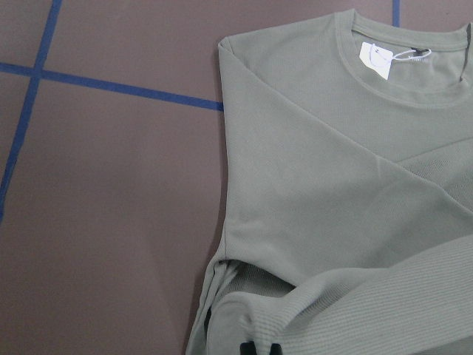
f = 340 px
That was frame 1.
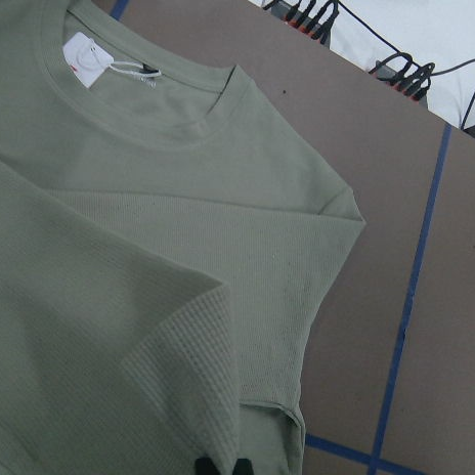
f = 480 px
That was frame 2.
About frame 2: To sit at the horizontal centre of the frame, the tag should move right.
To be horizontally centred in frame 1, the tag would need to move left.
